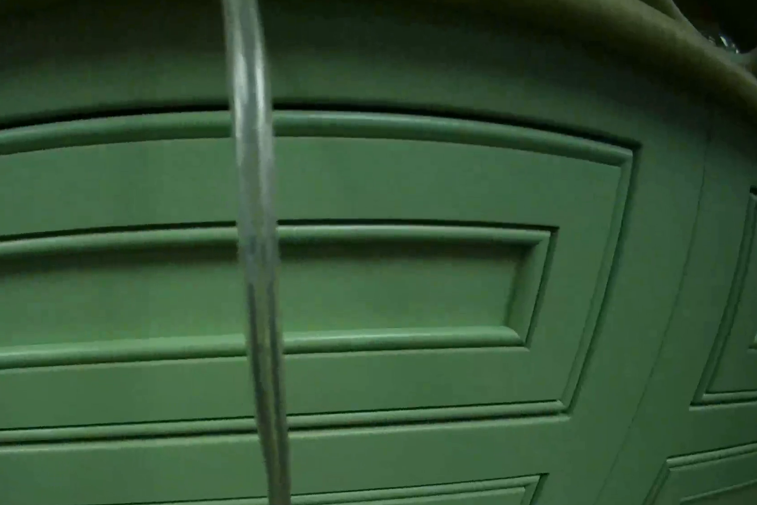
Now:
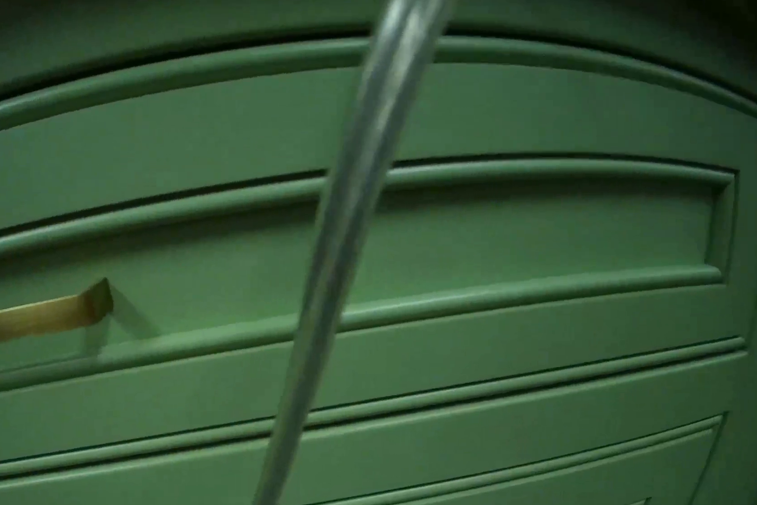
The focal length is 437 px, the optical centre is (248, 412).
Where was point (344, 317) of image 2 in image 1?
[115, 350]
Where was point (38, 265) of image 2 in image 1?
out of view
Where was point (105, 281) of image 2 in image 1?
out of view
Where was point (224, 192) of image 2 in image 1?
[2, 238]
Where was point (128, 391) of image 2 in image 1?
out of view
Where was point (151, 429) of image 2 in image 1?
out of view
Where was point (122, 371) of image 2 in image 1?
out of view
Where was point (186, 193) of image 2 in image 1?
out of view
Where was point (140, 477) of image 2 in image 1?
out of view
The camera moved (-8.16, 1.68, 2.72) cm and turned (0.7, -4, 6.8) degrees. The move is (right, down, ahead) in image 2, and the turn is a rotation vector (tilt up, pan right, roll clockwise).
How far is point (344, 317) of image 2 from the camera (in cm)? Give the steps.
Same point in image 1: (115, 350)
Lens distortion: small
Without the rotation = (115, 350) rotated by (-0.7, 4, -6.8) degrees = (142, 371)
Disparity in x = 142 − 344 = -202 px
Pixels from centre = 142 − 248 = -106 px
Depth = (focal length × move right − pixels from centre × move ahead) / disparity = (437 × (-8.16) − (-106) × 2.72) / (-202) = (-3565.92 − (-288.32)) / (-202) = -3277.6 / (-202) = 16.2 cm
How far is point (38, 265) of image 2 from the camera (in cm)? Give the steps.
Same point in image 1: out of view, so can't triangulate
Depth by eye ≈ 14.3 cm
